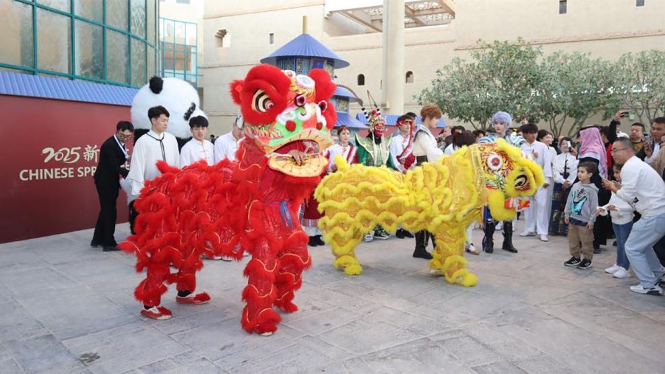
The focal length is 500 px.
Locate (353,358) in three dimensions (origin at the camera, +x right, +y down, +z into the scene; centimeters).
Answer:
(14, 113, 327)

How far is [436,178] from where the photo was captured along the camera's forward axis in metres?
5.02

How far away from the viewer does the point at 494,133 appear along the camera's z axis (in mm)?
7051

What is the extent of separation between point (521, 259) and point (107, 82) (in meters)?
7.81

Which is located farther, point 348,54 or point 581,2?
point 348,54

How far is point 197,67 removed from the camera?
114 ft

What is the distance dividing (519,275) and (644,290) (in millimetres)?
1195

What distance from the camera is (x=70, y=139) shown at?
296 inches

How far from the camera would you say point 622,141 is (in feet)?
16.3

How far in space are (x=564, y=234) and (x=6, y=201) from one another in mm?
8355

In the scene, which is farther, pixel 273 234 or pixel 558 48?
pixel 558 48

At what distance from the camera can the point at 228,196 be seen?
146 inches

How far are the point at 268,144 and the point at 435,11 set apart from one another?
1161 inches

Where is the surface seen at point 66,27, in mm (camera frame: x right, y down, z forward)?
(-4495, -2697, 8367)

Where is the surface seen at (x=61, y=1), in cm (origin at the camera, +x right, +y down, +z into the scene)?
(-451, -310, 826)

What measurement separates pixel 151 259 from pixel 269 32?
2853cm

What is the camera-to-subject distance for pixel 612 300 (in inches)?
183

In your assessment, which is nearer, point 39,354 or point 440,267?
point 39,354

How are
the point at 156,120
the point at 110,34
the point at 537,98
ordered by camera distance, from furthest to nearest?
the point at 537,98
the point at 110,34
the point at 156,120

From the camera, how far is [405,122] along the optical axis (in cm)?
686

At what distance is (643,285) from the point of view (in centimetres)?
486

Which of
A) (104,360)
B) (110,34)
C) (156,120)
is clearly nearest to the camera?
(104,360)

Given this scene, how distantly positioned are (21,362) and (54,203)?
477 cm
